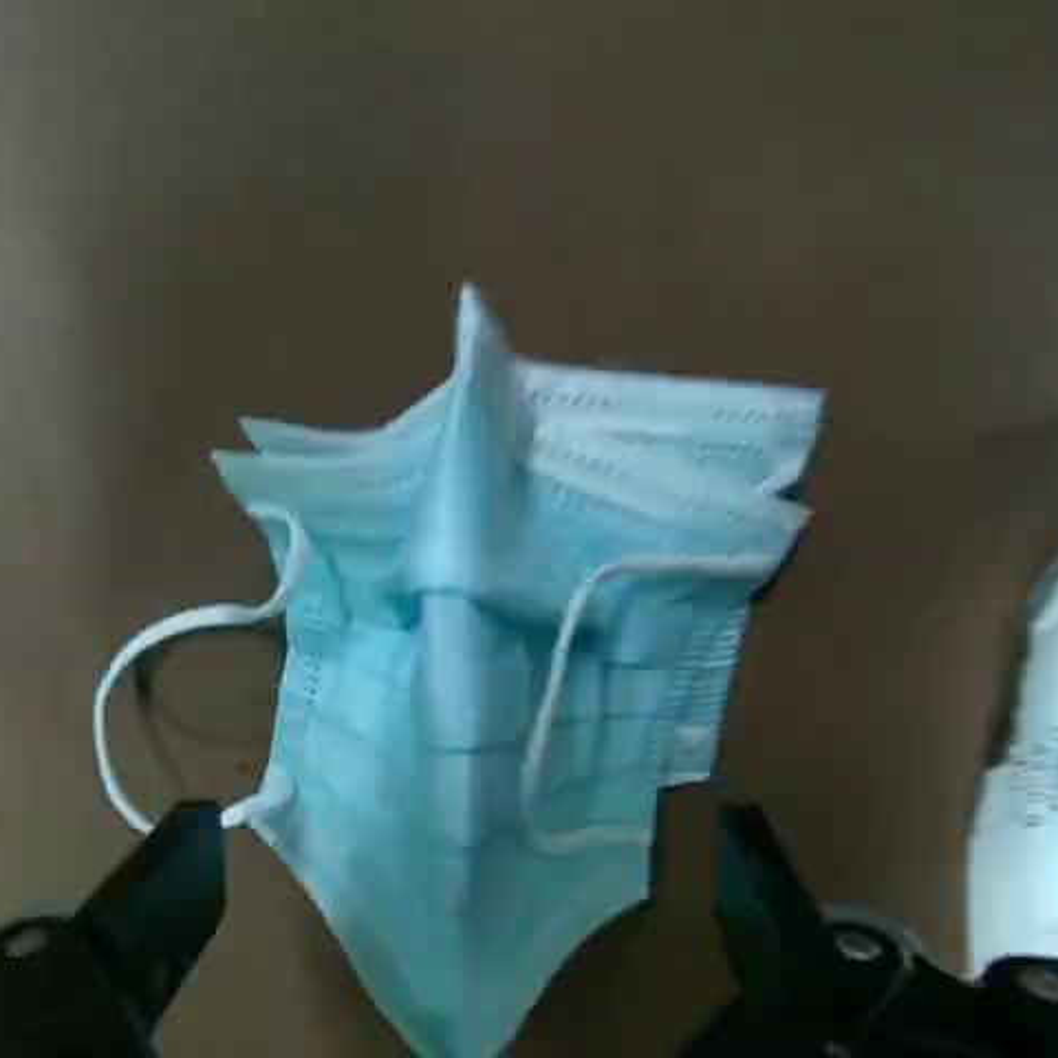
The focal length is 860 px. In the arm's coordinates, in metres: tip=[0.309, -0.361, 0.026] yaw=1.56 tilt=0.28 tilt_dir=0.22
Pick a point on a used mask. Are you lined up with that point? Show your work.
Used mask: pixel (523, 563)
Going straight down, the gripper lands at: (474, 818)
Gap right in the image ≈ 0.010 m
Gap up in the image ≈ 0.045 m
Image right, in the arm's axes = (cos(yaw), sin(yaw)) = (cos(1.56), sin(1.56)) = (0.011, 1.000)
Image up, in the arm's axes = (-sin(yaw), cos(yaw)) = (-1.000, 0.011)
Move = gap right * image right + gap up * image up = 0.010 * (0.011, 1.000) + 0.045 * (-1.000, 0.011) = (-0.045, 0.010) m
New position = tip + move = (0.309, -0.361) + (-0.045, 0.010) = (0.264, -0.351) m
Length of the move = sqrt((-0.045)^2 + 0.010^2) = 0.046 m
Lined up (within 0.02 m)? 0.046 >= 0.02, so no
